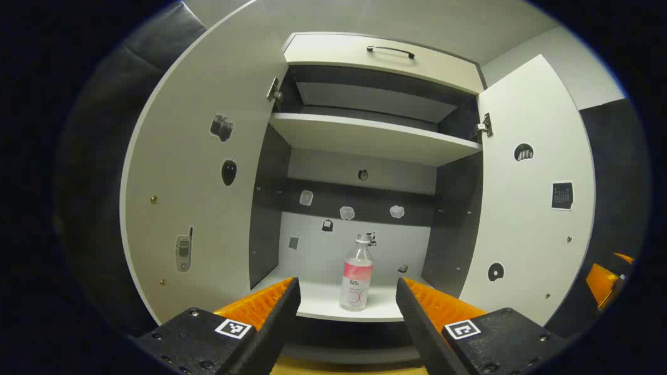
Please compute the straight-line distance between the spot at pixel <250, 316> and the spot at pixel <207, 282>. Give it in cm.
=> approx. 19.2cm
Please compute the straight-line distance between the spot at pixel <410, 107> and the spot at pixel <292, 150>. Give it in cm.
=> approx. 42.4cm
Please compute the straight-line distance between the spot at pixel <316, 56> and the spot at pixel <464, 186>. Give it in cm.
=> approx. 53.4cm
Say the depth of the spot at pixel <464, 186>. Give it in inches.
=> approx. 16.8in
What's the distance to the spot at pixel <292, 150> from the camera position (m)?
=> approx. 0.628m
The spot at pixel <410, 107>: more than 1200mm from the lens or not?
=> no
